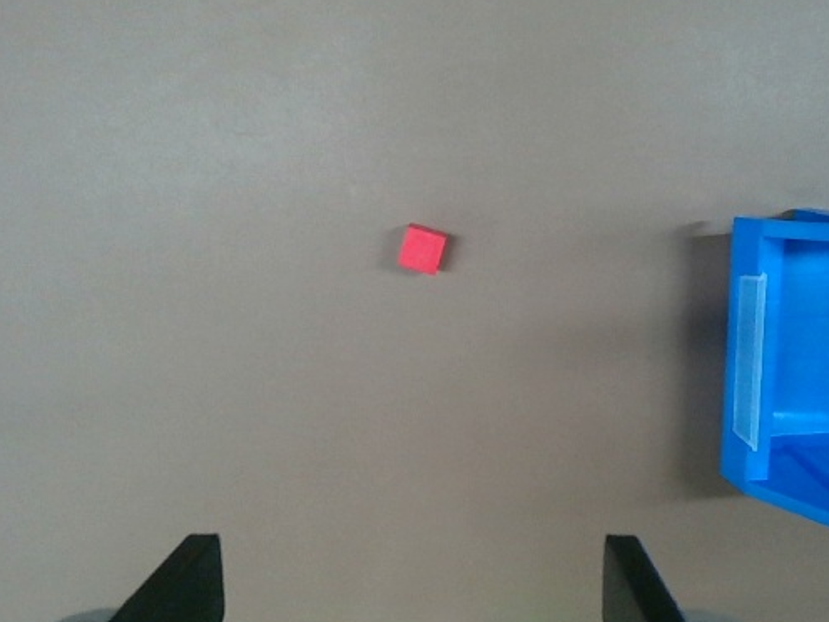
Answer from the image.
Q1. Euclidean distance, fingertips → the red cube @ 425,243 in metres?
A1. 0.431 m

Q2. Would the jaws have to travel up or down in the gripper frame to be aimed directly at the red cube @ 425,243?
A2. up

